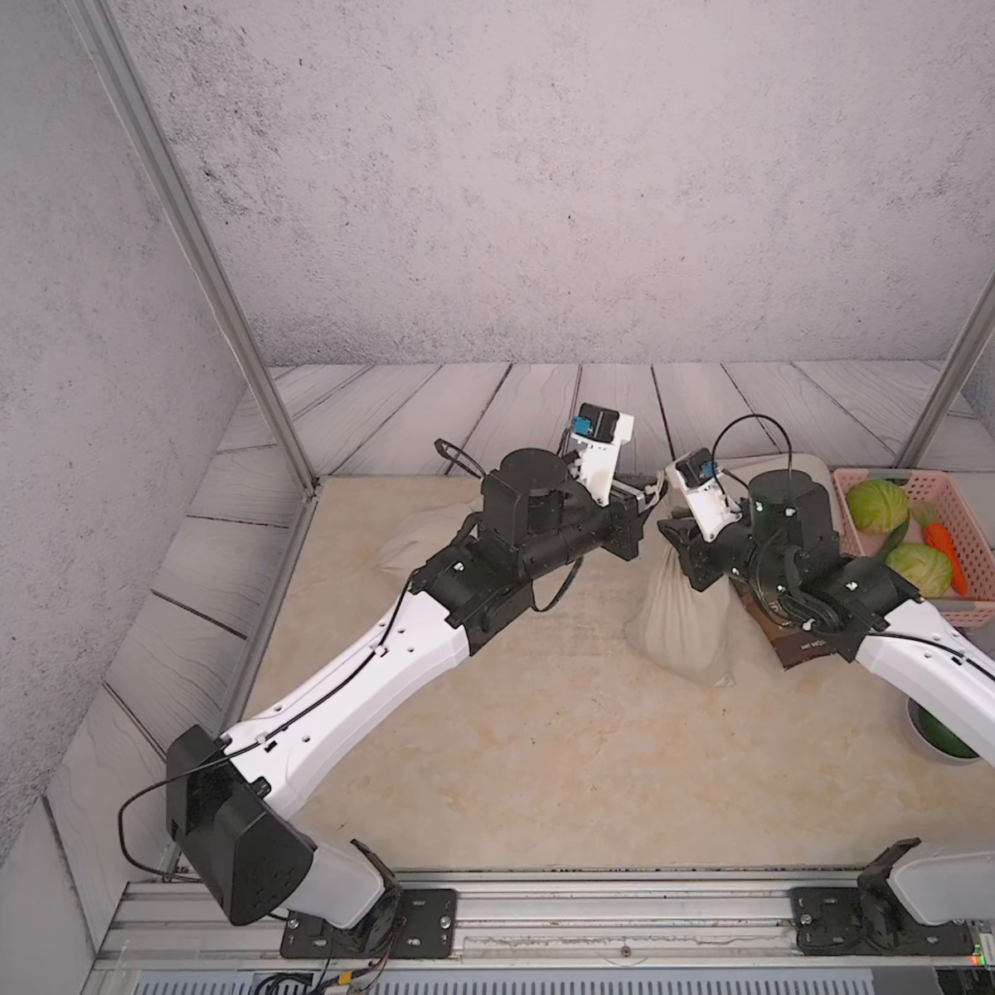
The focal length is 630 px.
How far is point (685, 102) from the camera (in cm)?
79.5
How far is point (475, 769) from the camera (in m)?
0.874
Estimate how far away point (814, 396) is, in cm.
113.8
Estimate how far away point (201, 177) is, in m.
0.851
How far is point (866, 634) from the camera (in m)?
0.512
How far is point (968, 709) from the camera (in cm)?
46.4
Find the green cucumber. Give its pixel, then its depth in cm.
(895, 536), 111.7 cm
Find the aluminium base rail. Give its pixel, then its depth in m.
(492, 925), 0.757 m
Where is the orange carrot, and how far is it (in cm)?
(937, 535), 110.4 cm
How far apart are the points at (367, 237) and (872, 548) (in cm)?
97.1
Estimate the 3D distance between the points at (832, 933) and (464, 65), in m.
1.125
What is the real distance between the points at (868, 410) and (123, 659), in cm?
122.8
